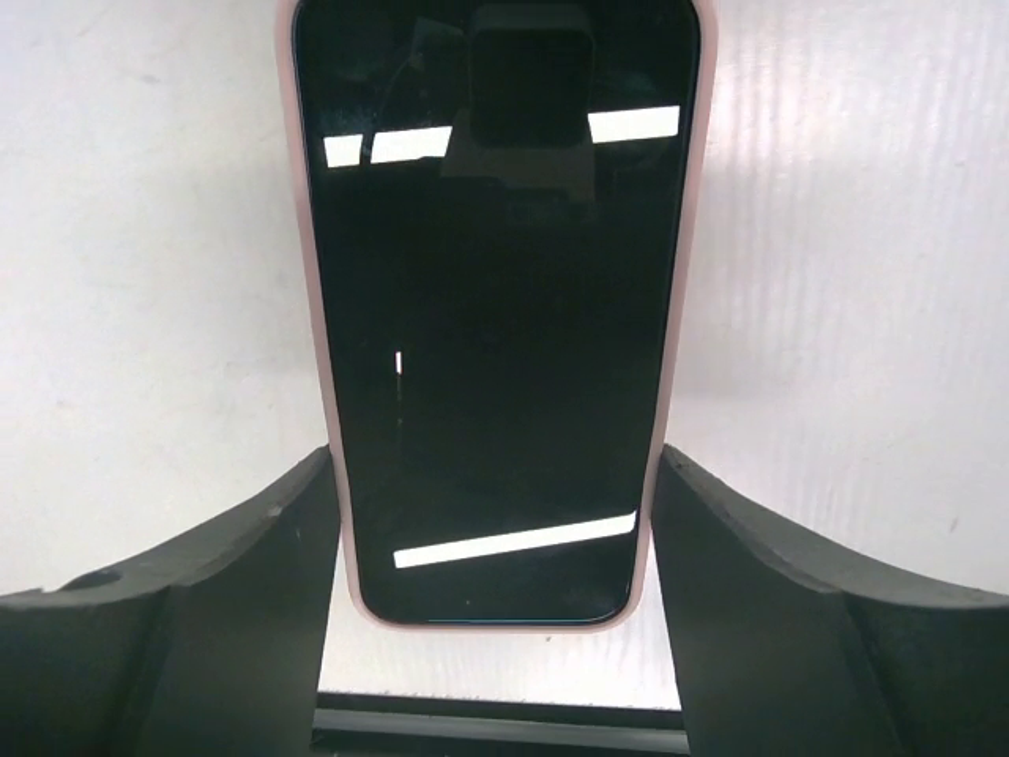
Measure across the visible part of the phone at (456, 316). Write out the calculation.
Real size ≈ 7.2 cm
Endpoints: (311, 316), (680, 316)
Size in pixels = 680 − 311 = 369 px
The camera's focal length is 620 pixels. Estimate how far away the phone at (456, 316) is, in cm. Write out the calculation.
Distance = focal length × real size ÷ size in pixels = 620 × 7.2 ÷ 369 = 12.1 cm
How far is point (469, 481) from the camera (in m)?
0.134
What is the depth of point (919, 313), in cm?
15.4
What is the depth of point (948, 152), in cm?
13.7
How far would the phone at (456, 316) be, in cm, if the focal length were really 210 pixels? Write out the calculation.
Distance = focal length × real size ÷ size in pixels = 210 × 7.2 ÷ 369 = 4.1 cm
